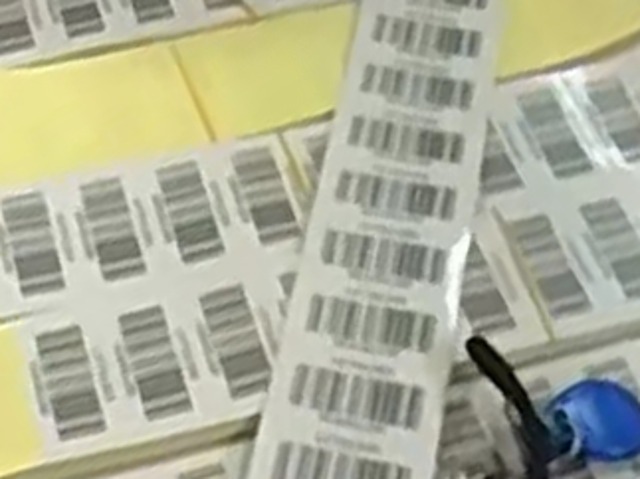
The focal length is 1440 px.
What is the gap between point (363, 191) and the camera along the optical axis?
0.466m

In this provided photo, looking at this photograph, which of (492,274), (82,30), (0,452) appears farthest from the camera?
(82,30)

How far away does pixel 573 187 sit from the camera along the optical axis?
47.5 cm

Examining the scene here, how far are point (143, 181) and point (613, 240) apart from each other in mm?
152

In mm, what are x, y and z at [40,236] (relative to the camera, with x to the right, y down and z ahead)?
(-88, -1, 451)

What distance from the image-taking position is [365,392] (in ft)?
1.383

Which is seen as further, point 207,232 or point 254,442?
point 207,232

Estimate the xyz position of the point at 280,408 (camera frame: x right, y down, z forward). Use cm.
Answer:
(-1.2, 4.9, 41.7)

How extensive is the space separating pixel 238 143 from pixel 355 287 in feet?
0.226

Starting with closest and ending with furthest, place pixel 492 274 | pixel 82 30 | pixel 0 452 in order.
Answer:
pixel 0 452 → pixel 492 274 → pixel 82 30

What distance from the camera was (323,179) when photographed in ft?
1.536

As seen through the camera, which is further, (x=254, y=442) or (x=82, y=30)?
(x=82, y=30)

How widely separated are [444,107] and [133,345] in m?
0.138

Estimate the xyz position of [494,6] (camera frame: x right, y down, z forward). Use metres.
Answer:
(0.063, -0.084, 0.521)

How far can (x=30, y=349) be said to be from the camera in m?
0.427

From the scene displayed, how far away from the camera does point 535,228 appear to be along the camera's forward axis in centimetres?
46.2

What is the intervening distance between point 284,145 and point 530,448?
0.430 ft

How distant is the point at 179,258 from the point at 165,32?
3.93 inches

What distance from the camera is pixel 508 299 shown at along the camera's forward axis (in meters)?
0.445

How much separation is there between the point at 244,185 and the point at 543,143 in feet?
0.338

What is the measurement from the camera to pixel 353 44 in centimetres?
50.6

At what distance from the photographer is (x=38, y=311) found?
1.431 feet
